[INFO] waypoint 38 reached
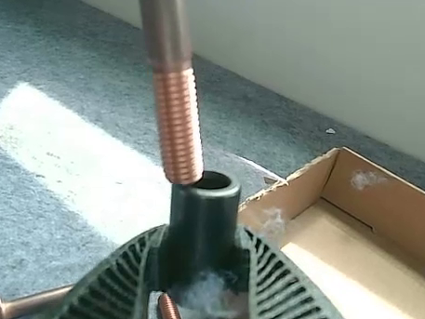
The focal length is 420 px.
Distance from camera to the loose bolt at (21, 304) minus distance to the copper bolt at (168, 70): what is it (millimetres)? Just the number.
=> 126
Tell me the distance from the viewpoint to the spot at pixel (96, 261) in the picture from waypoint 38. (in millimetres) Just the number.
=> 266
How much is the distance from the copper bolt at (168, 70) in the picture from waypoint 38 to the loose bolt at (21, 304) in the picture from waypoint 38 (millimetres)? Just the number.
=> 182
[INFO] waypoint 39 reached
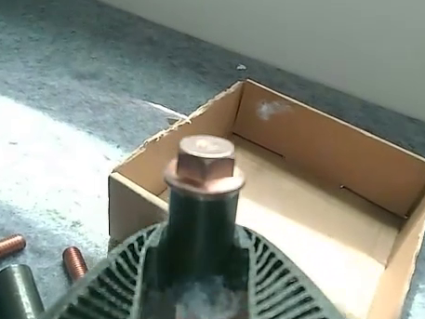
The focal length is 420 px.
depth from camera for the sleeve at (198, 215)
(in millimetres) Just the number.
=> 102
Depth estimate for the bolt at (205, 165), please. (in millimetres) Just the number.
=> 98
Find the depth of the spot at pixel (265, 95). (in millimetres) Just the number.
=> 321
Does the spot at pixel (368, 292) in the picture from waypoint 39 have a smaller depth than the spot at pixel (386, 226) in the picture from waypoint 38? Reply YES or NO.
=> YES
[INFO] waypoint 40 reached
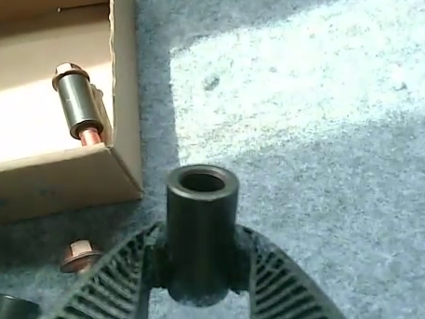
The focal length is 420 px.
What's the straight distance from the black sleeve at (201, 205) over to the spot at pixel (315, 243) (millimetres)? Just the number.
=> 113
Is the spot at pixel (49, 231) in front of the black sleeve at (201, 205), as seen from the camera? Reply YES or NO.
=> NO
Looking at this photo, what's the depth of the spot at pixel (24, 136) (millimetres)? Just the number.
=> 244
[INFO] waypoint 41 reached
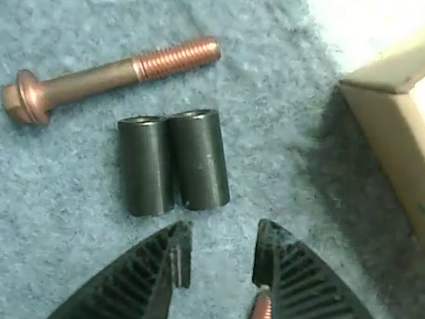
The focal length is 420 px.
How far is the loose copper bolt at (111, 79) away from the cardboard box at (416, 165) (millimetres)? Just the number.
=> 102
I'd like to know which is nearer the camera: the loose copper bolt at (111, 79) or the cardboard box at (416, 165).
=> cardboard box
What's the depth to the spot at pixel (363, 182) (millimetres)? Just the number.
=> 165
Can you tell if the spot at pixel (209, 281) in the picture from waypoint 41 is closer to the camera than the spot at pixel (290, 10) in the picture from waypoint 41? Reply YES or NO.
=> NO
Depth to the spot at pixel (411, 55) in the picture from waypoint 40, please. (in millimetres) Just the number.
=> 236
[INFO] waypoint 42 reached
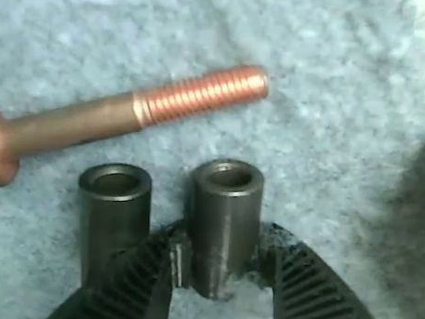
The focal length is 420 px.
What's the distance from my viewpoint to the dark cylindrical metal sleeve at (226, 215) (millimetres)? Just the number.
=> 97
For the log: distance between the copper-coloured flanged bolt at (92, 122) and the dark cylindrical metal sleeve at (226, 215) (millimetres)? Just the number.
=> 37
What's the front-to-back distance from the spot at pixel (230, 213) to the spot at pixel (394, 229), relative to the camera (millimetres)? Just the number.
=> 21
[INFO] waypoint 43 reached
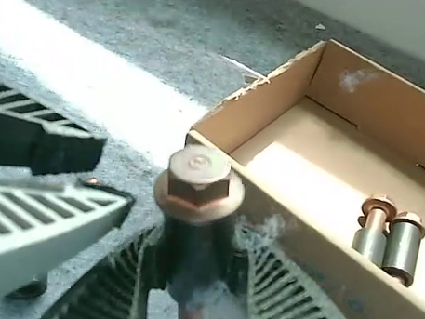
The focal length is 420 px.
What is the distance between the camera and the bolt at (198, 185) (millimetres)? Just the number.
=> 89
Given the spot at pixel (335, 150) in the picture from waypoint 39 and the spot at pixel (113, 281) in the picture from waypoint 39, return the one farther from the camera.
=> spot at pixel (335, 150) in the picture from waypoint 39
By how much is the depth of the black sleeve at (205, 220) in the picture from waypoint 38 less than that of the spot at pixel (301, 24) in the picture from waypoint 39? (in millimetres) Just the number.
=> 336
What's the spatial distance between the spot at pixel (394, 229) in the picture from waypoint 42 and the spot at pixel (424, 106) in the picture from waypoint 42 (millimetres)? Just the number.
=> 37
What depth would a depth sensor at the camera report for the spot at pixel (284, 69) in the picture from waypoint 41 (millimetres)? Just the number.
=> 155
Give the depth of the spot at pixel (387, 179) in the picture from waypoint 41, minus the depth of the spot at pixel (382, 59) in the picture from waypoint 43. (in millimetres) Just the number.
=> -243
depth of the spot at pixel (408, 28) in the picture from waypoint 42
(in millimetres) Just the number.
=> 93
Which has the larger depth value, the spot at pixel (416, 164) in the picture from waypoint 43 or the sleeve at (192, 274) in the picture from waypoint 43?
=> spot at pixel (416, 164) in the picture from waypoint 43
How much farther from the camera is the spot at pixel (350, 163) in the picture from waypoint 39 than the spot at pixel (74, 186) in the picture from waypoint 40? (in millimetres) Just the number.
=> 114
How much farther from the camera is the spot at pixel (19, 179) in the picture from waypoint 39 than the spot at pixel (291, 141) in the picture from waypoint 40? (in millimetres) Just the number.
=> 59
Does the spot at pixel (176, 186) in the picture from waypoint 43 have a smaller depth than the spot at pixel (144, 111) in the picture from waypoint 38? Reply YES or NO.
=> YES
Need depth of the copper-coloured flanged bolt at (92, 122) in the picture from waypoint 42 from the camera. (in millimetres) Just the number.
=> 97
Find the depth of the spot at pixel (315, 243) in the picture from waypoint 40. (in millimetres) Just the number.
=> 195
